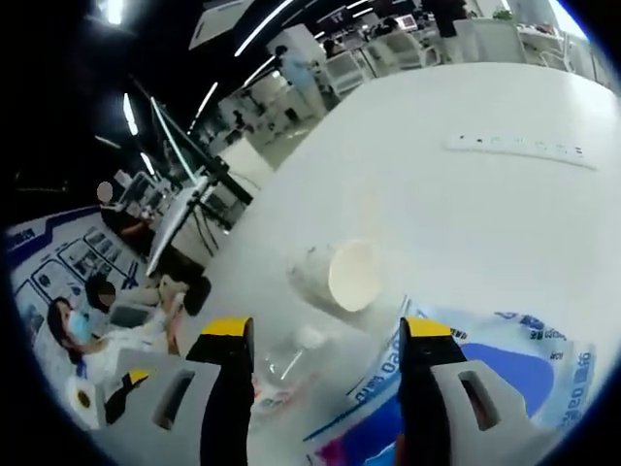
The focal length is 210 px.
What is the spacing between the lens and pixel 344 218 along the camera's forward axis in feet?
0.983

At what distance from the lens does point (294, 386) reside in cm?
17.3

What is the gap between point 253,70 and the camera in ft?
11.673

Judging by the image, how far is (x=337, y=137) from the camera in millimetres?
500

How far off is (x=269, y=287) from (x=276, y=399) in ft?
0.568

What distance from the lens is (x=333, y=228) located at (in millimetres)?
300

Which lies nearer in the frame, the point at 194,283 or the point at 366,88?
the point at 194,283

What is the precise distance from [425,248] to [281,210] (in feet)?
0.973

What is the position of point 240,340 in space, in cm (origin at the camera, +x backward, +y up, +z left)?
(-7.8, -5.2, 3.8)

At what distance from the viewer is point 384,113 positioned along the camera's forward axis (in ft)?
1.492

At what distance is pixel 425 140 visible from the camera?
12.02 inches

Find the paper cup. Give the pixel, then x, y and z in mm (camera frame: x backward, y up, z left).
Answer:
(335,277), at (-164, -41, -10)

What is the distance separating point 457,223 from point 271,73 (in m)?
4.859

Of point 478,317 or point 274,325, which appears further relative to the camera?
point 274,325

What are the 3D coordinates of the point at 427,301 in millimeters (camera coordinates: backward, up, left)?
(-167, -70, -99)

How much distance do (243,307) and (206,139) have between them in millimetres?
5212

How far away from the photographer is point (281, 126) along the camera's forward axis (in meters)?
4.267
